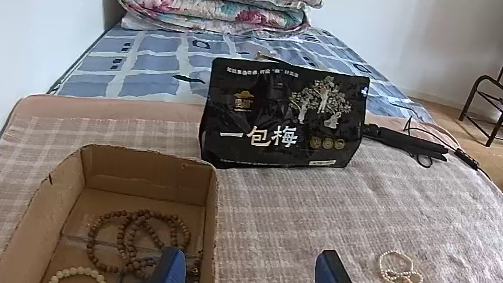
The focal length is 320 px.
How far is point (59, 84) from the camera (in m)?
0.62
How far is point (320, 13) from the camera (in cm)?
154.2
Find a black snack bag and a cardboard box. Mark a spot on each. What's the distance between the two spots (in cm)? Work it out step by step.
Black snack bag: pixel (279, 114), depth: about 43.3 cm
Cardboard box: pixel (96, 180), depth: about 35.7 cm
Offset across the image: about 24.2 cm
Depth offset = 43.3 - 35.7 = 7.6 cm
Total distance = sqrt(offset across the image^2 + depth offset^2) = sqrt(24.2^2 + 7.6^2) = 25.4 cm
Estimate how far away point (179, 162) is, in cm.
34.6
